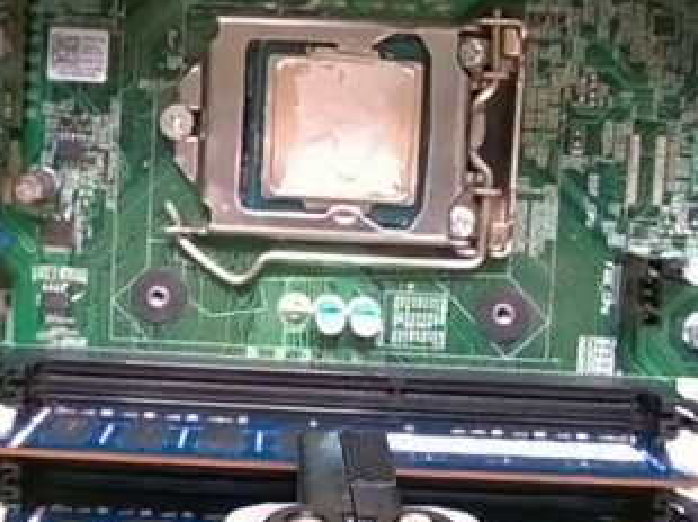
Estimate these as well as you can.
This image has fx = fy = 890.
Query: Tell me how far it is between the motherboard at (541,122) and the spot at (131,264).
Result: The spot at (131,264) lies at a distance from the motherboard at (541,122) of about 3.7in.
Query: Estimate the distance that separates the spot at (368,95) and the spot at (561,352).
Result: The distance from the spot at (368,95) to the spot at (561,352) is 2.7in.
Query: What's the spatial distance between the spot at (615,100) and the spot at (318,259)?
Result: In the real scene, the spot at (615,100) and the spot at (318,259) are separated by 2.8in, point to point.
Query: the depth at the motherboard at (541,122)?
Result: In camera coordinates, the motherboard at (541,122) has a depth of 7.6in.
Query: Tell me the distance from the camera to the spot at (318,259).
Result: In this image, the depth of the spot at (318,259) is roughly 7.5in.
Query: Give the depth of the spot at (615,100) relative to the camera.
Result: Relative to the camera, the spot at (615,100) sits at a depth of 7.6in.
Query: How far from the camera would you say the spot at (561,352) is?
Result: The spot at (561,352) is at a depth of 7.8in.
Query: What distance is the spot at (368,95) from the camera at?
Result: Relative to the camera, the spot at (368,95) sits at a depth of 7.3in.
